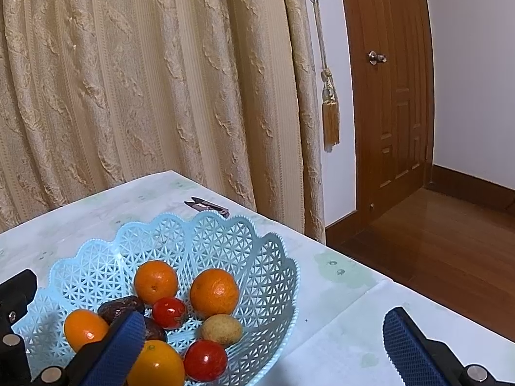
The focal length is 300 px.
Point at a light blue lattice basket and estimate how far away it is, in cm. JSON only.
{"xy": [100, 272], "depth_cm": 24.9}
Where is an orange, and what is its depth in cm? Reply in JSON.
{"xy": [155, 380], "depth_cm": 14.5}
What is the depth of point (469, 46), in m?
1.395
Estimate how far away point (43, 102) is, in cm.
57.1
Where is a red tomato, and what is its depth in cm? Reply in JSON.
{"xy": [203, 360], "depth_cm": 16.4}
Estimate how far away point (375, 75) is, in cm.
133.4
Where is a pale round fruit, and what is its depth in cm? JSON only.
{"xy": [222, 329], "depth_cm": 18.8}
